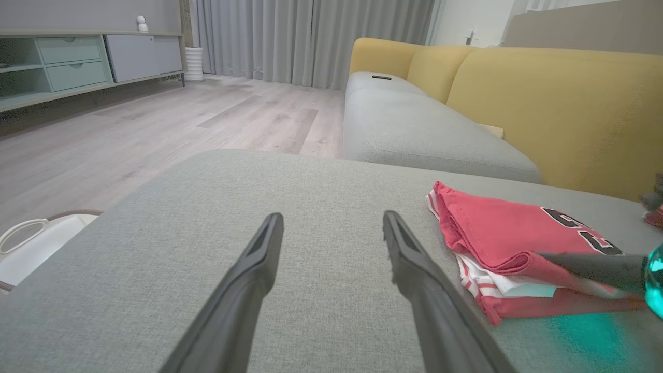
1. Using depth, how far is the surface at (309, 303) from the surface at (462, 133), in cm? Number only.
81.5
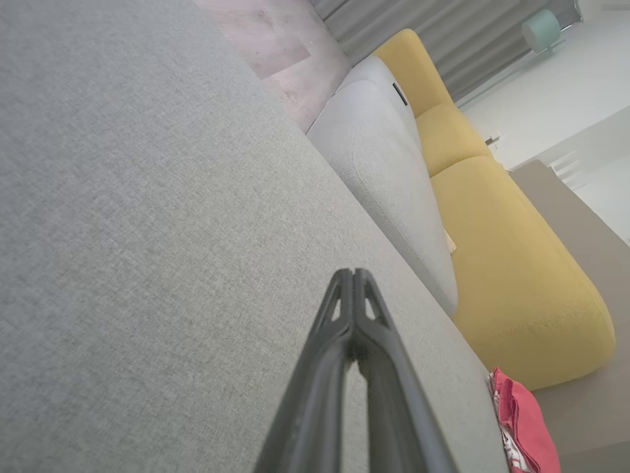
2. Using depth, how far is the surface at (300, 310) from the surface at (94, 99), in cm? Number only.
18.2
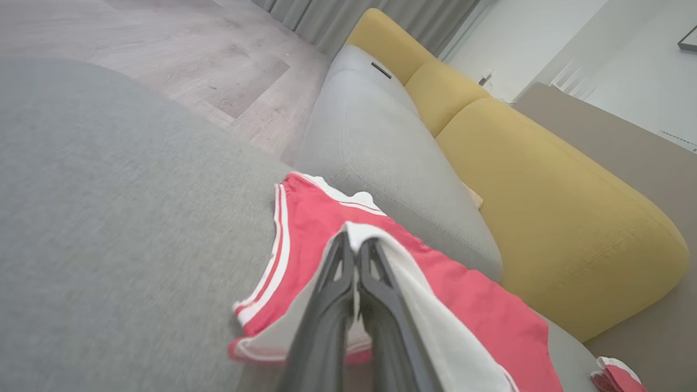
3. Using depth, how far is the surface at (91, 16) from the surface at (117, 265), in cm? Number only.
141.4
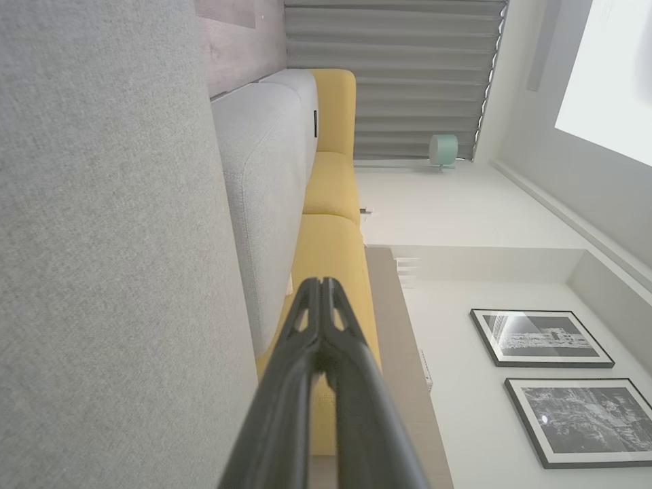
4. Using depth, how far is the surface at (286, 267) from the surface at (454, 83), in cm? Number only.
336.6
